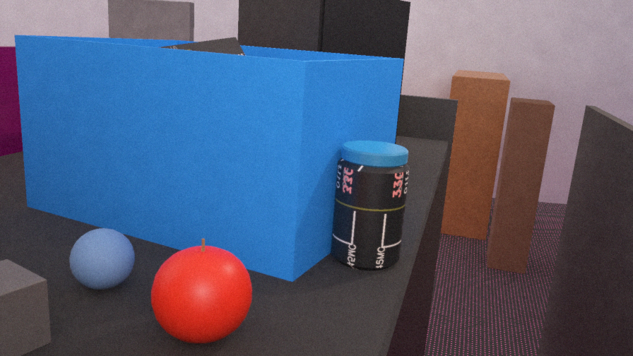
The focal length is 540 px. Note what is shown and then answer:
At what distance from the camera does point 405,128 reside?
1425 millimetres

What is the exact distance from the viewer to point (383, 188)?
559 mm

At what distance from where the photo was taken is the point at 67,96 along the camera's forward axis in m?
0.64

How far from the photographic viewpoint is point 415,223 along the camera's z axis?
2.465 ft

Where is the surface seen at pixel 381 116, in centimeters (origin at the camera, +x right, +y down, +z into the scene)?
(8.6, -8.1, 71.4)

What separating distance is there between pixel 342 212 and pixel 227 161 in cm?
13.4

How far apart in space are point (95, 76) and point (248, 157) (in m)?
0.22

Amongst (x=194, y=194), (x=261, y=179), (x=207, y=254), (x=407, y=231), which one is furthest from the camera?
(x=407, y=231)

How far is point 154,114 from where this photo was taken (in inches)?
23.06

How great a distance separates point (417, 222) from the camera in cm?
75.5

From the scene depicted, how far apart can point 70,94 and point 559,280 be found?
118.0 centimetres

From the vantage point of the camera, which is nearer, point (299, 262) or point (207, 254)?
point (207, 254)

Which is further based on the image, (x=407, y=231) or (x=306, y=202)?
(x=407, y=231)

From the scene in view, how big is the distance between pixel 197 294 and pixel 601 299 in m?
0.82

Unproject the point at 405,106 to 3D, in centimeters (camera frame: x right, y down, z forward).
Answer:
(23.4, -18.7, 141.1)

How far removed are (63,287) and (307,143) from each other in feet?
0.87

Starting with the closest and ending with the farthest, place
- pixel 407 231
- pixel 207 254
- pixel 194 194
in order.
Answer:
1. pixel 207 254
2. pixel 194 194
3. pixel 407 231

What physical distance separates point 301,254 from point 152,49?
266mm

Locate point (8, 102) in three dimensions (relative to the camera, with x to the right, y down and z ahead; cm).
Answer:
(-54.5, -13.3, 95.7)

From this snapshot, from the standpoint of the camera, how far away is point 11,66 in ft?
3.13

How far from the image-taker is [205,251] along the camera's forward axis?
426mm

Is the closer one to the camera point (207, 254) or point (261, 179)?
point (207, 254)

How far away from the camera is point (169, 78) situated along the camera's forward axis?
1.860 ft
